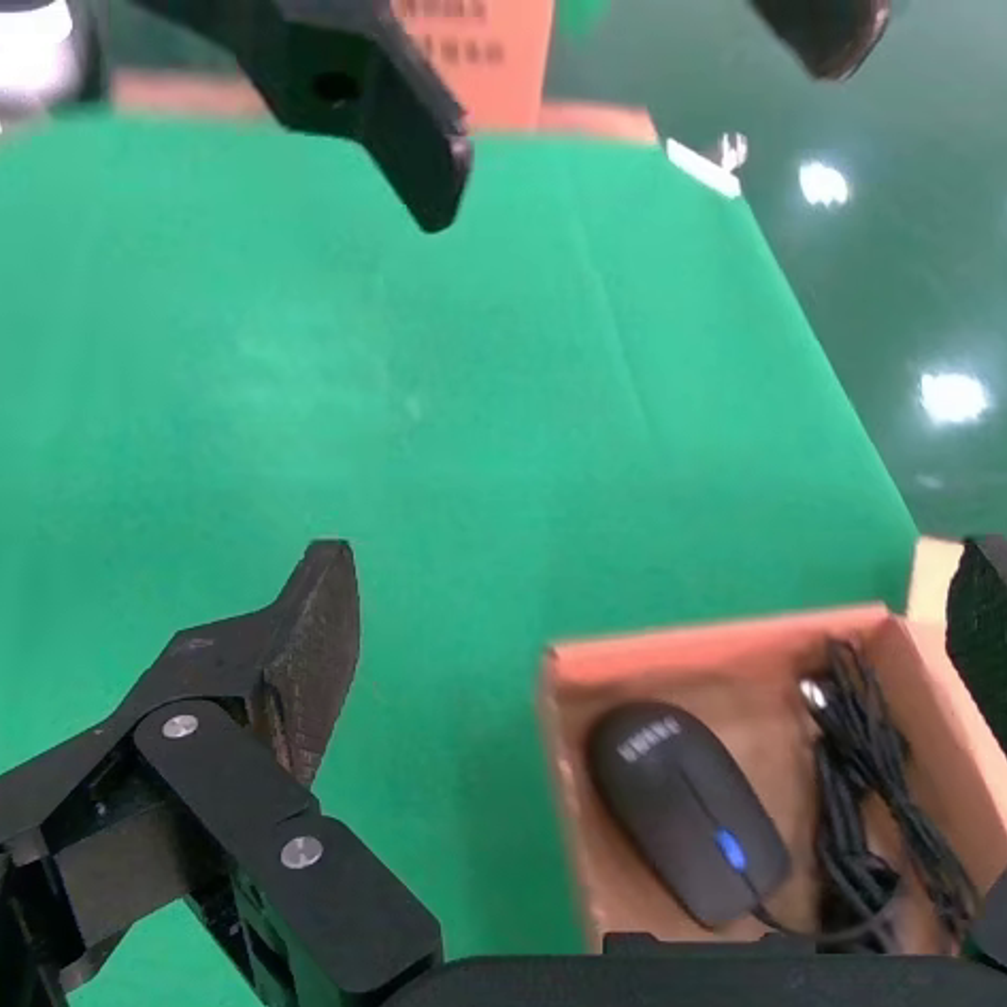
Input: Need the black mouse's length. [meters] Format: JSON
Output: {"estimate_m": 0.096}
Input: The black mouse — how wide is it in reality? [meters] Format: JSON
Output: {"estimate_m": 0.053}
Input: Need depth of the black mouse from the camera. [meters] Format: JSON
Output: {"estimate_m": 0.376}
